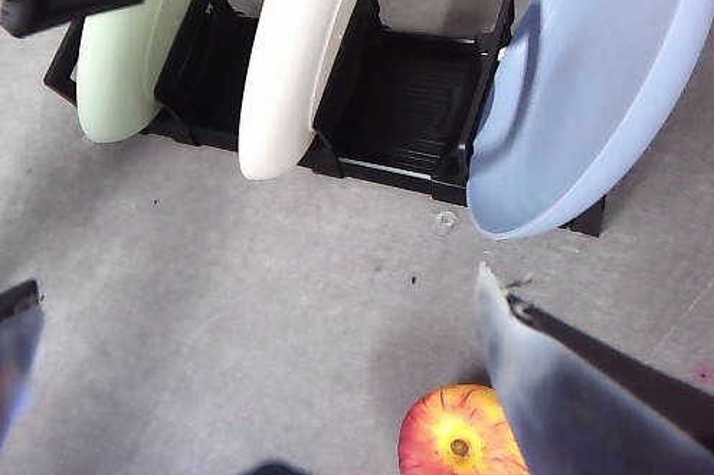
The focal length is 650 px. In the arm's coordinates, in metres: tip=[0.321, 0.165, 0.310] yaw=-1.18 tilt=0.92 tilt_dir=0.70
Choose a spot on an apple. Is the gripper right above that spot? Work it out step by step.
Apple: at (462, 454)
Spot straight below the gripper: (432, 429)
Gap right in the picture ≈ 0.013 m
Gap up in the picture ≈ -0.011 m
Picture right, in the arm's axes = (cos(yaw), sin(yaw)) = (cos(-1.18), sin(-1.18)) = (0.381, -0.925)
Picture up, in the arm's axes = (-sin(yaw), cos(yaw)) = (0.925, 0.381)
Move = gap right × picture right + gap up × picture up = 0.013 × (0.381, -0.925) + (-0.011) × (0.925, 0.381) = (-0.005, -0.016) m
New position = tip + move = (0.321, 0.165) + (-0.005, -0.016) = (0.316, 0.149) m
Length of the move = √((-0.005)² + (-0.016)²) = 0.017 m
Lined up (within 0.02 m)? 0.017 < 0.02, so yes
